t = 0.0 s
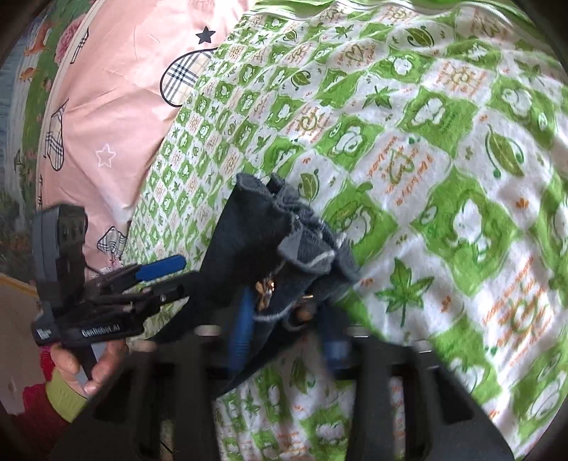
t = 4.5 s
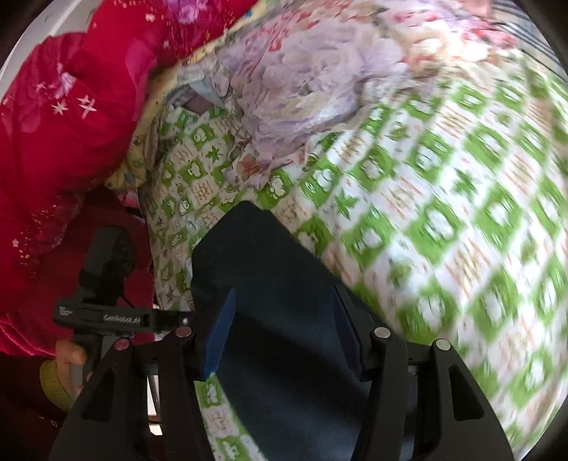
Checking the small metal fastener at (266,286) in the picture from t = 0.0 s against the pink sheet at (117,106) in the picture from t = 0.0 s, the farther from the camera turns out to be the pink sheet.
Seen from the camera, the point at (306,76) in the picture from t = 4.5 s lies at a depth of 7.3 inches.
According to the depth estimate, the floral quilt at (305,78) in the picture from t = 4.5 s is 7.4 inches from the camera.
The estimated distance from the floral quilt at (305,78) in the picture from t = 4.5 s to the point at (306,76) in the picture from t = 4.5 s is 0.1 inches.
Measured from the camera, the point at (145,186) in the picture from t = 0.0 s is 17.8 inches away.
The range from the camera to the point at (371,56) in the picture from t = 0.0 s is 4.8 inches.
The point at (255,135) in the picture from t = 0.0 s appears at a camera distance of 8.8 inches.
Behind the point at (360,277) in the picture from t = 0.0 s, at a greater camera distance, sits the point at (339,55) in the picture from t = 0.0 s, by 1.8 inches.
